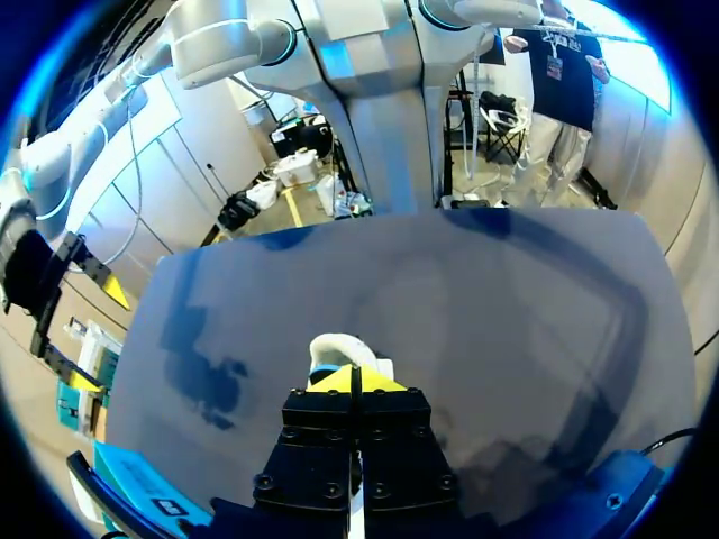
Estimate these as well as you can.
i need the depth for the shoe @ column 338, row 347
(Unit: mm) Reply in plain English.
Measured from the camera, the shoe @ column 338, row 347 is 212 millimeters away.
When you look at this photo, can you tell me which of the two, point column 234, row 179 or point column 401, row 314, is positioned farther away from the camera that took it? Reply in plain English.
Depth comparison of point column 234, row 179 and point column 401, row 314: the farther is point column 234, row 179.
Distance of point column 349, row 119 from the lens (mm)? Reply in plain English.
The image puts point column 349, row 119 at a depth of 613 millimeters.
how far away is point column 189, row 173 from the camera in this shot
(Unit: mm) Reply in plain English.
Relative to the camera, point column 189, row 173 sits at a depth of 1663 millimeters.
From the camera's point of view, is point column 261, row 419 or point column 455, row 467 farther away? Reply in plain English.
Seen from the camera, of point column 455, row 467 and point column 261, row 419 the further one is point column 261, row 419.
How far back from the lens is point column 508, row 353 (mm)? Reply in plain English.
The camera is separated from point column 508, row 353 by 266 millimeters.
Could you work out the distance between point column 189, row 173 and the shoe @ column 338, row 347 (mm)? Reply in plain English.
The vector from point column 189, row 173 to the shoe @ column 338, row 347 has a length of 2360 millimeters.
